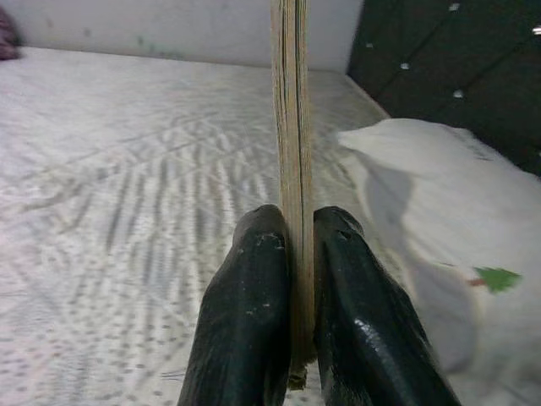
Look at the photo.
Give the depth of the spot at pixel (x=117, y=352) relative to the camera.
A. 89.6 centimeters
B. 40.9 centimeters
B.
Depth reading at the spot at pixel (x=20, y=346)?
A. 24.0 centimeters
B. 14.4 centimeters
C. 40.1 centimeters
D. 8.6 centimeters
C.
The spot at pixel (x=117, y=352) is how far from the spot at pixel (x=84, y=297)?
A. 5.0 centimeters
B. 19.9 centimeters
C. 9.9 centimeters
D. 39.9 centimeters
C.
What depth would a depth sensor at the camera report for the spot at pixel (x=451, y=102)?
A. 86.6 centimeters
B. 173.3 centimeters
A.
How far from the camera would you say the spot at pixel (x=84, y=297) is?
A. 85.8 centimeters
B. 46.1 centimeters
B.
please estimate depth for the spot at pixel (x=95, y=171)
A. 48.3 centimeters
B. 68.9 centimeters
B.
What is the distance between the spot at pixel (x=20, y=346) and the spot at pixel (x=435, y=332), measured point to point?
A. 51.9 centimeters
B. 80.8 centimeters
A.
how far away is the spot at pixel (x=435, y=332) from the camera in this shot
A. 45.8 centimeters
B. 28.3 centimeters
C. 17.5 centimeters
A.
